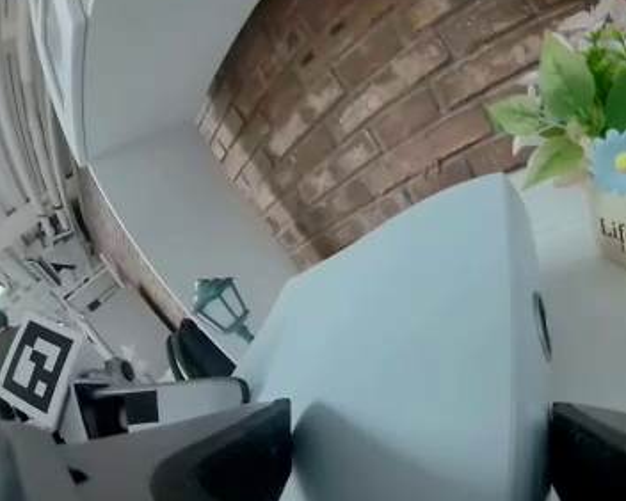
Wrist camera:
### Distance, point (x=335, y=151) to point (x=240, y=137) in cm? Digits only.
27.1

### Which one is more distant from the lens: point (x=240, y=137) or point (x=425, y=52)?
point (x=240, y=137)

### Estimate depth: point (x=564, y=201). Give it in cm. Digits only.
20.7

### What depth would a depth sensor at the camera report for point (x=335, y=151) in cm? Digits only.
50.9

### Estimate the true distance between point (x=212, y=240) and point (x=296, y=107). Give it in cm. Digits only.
30.5

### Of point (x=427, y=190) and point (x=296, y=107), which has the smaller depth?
point (x=427, y=190)

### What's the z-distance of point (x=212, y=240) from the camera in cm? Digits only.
57.8

